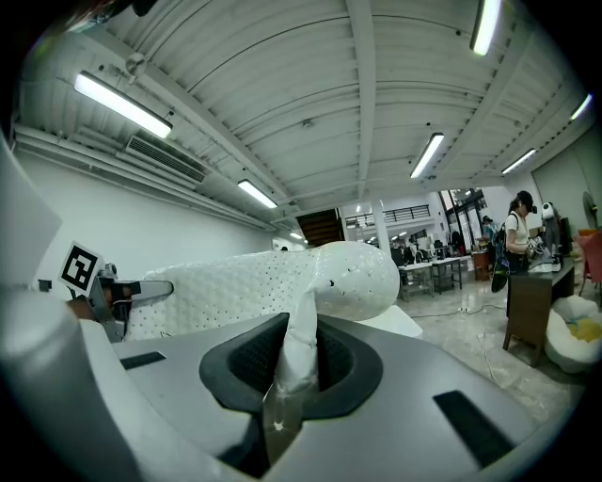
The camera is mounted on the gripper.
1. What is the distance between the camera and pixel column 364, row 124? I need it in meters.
approximately 1.37 m
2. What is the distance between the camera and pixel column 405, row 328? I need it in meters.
approximately 0.88 m
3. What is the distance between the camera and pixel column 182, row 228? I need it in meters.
approximately 2.17 m
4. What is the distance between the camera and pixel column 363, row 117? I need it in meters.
approximately 1.28 m
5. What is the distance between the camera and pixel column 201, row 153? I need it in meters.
approximately 1.58 m
